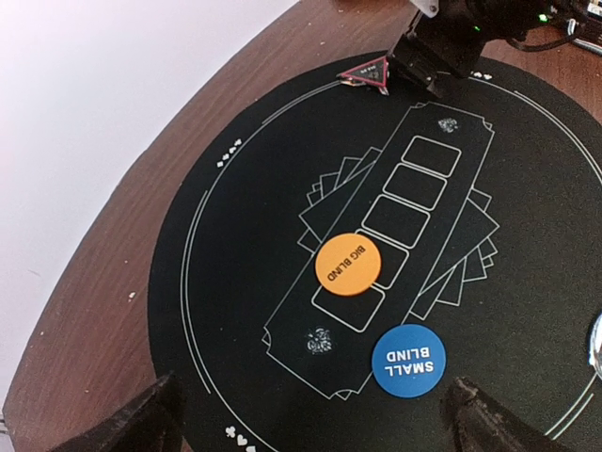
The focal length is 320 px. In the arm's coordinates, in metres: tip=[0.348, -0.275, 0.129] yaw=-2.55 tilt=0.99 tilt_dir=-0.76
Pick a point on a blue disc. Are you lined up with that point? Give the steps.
Blue disc: pixel (408, 355)
Spot straight below the gripper: (368, 400)
Offset right in the image ≈ 0.028 m
Offset up in the image ≈ 0.028 m
Image right, in the arm's axes = (cos(yaw), sin(yaw)) = (cos(-2.55), sin(-2.55)) = (-0.830, -0.558)
Image up, in the arm's axes = (-sin(yaw), cos(yaw)) = (0.558, -0.830)
Move = offset right × image right + offset up × image up = 0.028 × (-0.830, -0.558) + 0.028 × (0.558, -0.830) = (-0.008, -0.039) m
New position = tip + move = (0.348, -0.275) + (-0.008, -0.039) = (0.340, -0.314) m
Distance to move = √((-0.008)² + (-0.039)²) = 0.040 m
Lined up (within 0.02 m)? 0.040 ≥ 0.02, so no
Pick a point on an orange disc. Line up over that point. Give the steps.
Orange disc: pixel (348, 261)
Spot straight below the gripper: (368, 400)
Offset right in the image ≈ -0.008 m
Offset up in the image ≈ 0.099 m
Image right, in the arm's axes = (cos(yaw), sin(yaw)) = (cos(-2.55), sin(-2.55)) = (-0.830, -0.558)
Image up, in the arm's axes = (-sin(yaw), cos(yaw)) = (0.558, -0.830)
Move = offset right × image right + offset up × image up = -0.008 × (-0.830, -0.558) + 0.099 × (0.558, -0.830) = (0.062, -0.078) m
New position = tip + move = (0.348, -0.275) + (0.062, -0.078) = (0.410, -0.353) m
Distance to move = √(0.062² + (-0.078)²) = 0.100 m
Lined up to begin with (within 0.02 m)? 0.100 ≥ 0.02, so no
